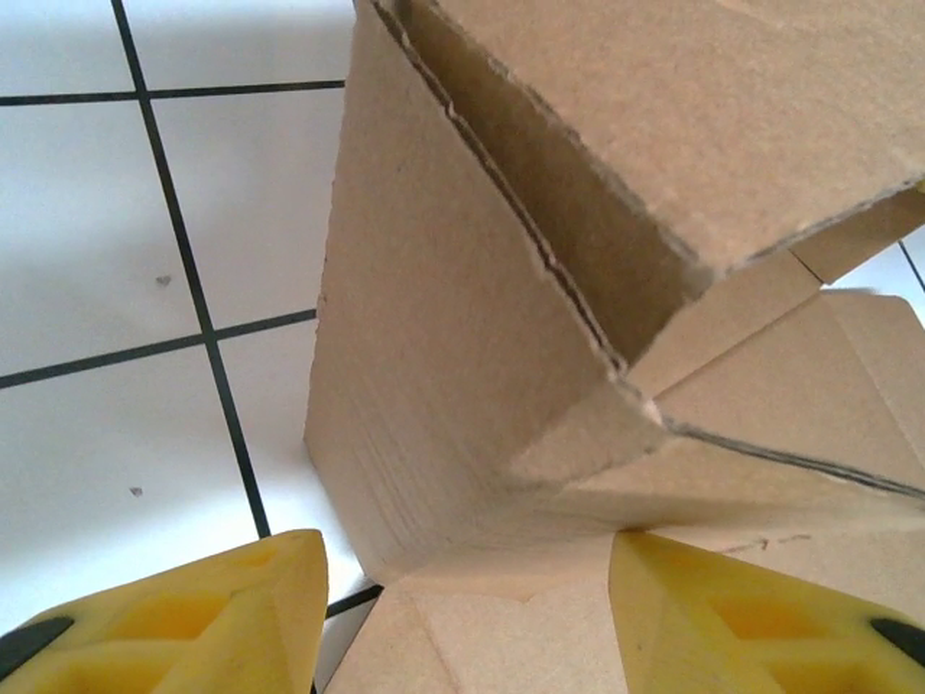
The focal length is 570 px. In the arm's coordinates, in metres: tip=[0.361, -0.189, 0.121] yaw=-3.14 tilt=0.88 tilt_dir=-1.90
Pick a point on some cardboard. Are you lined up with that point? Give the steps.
Cardboard: pixel (422, 642)
Going straight down, the gripper lands at: (359, 560)
Error right in the image ≈ 0.027 m
Error up in the image ≈ -0.025 m
Image right, in the arm's axes = (cos(yaw), sin(yaw)) = (cos(-3.14), sin(-3.14)) = (-1.000, -0.002)
Image up, in the arm's axes = (-sin(yaw), cos(yaw)) = (0.002, -1.000)
Move = error right * image right + error up * image up = 0.027 * (-1.000, -0.002) + (-0.025) * (0.002, -1.000) = (-0.027, 0.025) m
Target = tip + move = (0.361, -0.189) + (-0.027, 0.025) = (0.334, -0.164) m
Distance to move = sqrt((-0.027)^2 + 0.025^2) = 0.037 m
Lined up (within 0.02 m)? 0.037 >= 0.02, so no
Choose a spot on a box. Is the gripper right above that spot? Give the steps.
Box: pixel (633, 350)
Going straight down, the gripper lands at: (359, 560)
Error right in the image ≈ -0.007 m (measured parallel to the ground, though from here the point appears right of the landing spot)
Error up in the image ≈ 0.017 m
Image right, in the arm's axes = (cos(yaw), sin(yaw)) = (cos(-3.14), sin(-3.14)) = (-1.000, -0.002)
Image up, in the arm's axes = (-sin(yaw), cos(yaw)) = (0.002, -1.000)
Move = error right * image right + error up * image up = -0.007 * (-1.000, -0.002) + 0.017 * (0.002, -1.000) = (0.007, -0.017) m
Target = tip + move = (0.361, -0.189) + (0.007, -0.017) = (0.368, -0.206) m
Distance to move = sqrt(0.007^2 + (-0.017)^2) = 0.018 m
Lined up (within 0.02 m)? 0.018 < 0.02, so yes
